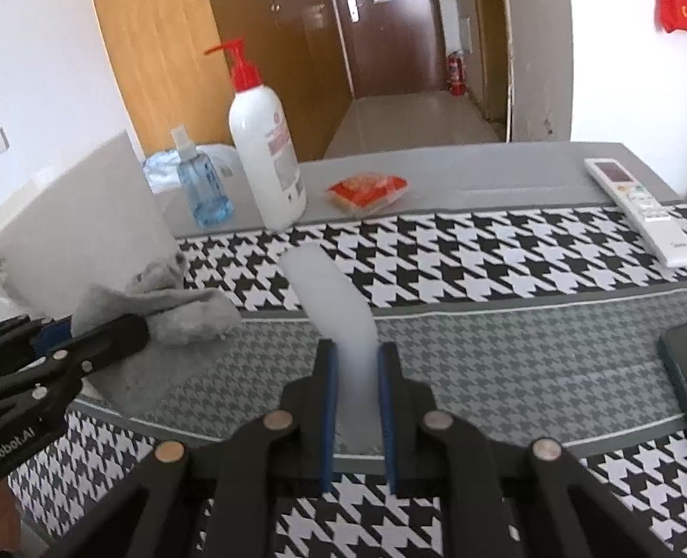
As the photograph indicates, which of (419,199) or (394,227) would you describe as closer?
(394,227)

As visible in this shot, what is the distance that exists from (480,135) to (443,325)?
2.467 m

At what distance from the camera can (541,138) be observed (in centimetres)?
134.4

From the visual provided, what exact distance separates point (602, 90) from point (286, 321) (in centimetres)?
131.4

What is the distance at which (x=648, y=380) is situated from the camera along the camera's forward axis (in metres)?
0.159

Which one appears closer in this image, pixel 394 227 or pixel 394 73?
pixel 394 227

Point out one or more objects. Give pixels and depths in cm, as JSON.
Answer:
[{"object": "blue spray bottle", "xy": [202, 184], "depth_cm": 38.2}, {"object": "grey cloth", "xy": [170, 303], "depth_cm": 15.7}, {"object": "red snack packet", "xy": [368, 189], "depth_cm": 34.9}, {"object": "white foam roll", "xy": [333, 297], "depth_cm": 14.2}, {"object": "white remote", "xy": [642, 210], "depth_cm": 24.4}, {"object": "white pump bottle", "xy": [266, 154], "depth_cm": 31.4}]

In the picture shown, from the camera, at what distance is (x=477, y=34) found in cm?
212.2

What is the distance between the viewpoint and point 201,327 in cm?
14.9

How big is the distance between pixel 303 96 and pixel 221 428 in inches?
86.94

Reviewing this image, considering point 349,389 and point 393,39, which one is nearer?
point 349,389

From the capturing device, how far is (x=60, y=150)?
0.990 m

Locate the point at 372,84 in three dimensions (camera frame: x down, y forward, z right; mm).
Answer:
(-2030, 3354, 288)

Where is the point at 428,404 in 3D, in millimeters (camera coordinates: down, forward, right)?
(32, 86, 21)

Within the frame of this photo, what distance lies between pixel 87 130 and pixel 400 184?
1.450m

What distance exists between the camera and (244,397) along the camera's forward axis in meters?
0.225

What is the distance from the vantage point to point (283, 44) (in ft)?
5.545

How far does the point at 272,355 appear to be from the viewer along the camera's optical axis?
9.81 inches
